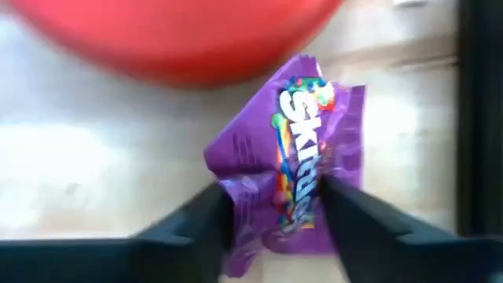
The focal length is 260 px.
What's the range from the camera to the purple pack? A rough figure will do. Write numbers in words.
Answer: Eight centimetres.
I'd like to know the vertical offset, gripper frame, from my fingers' line to the purple pack. A rough figure will do. Write numbers in words.
Answer: Up three centimetres.
